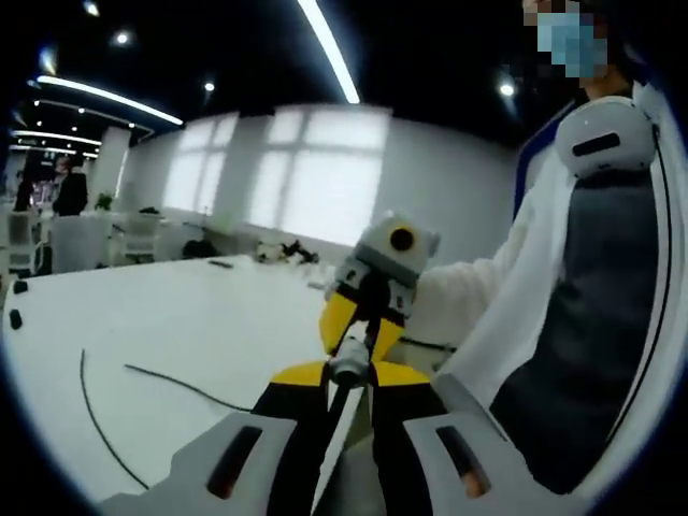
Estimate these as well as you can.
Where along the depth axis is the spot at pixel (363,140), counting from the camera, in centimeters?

Approximately 235.5 cm.

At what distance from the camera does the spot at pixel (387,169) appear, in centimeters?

Approximately 233.1 cm.

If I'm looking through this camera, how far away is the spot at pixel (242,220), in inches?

Approximately 107.6 in.

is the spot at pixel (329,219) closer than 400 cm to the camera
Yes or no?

Yes.

